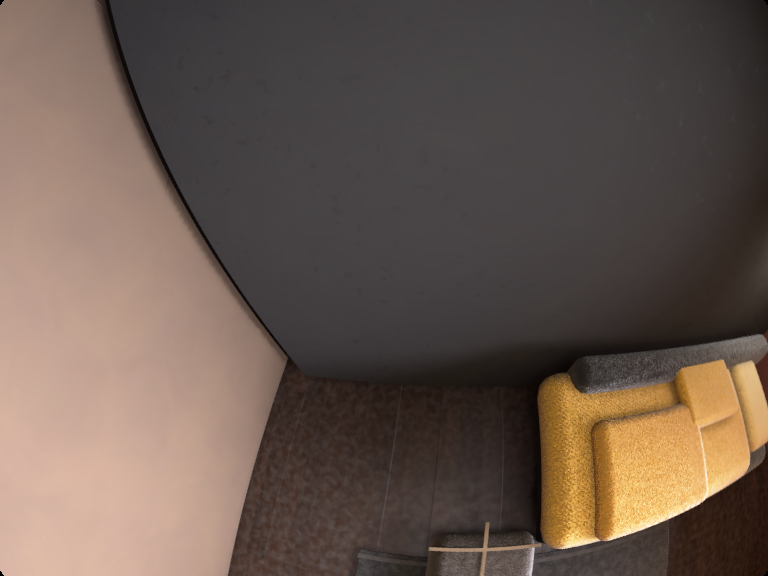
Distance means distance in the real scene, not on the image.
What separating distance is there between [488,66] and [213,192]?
3.092ft

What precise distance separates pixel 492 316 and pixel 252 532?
6.130ft

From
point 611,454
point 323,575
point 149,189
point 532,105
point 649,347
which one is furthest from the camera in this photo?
point 649,347

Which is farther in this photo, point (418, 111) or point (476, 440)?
point (476, 440)

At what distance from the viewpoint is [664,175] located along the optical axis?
53.4 cm

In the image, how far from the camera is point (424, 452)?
1471 millimetres

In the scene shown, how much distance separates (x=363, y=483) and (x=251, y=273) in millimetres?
1292

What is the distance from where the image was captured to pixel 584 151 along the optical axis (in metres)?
0.582

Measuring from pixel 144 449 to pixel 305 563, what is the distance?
108.2 cm

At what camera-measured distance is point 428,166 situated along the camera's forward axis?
0.721m

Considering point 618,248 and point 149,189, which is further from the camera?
point 149,189

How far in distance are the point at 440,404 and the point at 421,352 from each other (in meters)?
0.473

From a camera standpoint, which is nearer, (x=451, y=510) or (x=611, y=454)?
(x=611, y=454)

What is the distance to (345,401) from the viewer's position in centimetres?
176.6

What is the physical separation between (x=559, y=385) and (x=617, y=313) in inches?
17.04

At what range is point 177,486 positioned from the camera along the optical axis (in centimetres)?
87.6

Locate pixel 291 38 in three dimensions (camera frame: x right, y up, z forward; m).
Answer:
(-0.224, 0.604, 0.485)

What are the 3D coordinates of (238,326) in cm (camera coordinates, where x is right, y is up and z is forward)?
(-83.8, -22.2, 150.2)

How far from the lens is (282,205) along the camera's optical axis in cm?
88.2

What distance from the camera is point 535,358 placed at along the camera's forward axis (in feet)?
4.473

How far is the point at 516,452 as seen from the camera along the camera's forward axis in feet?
4.465

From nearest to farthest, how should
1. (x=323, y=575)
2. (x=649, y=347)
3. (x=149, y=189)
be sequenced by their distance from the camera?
(x=149, y=189), (x=323, y=575), (x=649, y=347)

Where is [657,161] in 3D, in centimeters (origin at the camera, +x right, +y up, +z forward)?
(81.2, 37.5, 51.5)
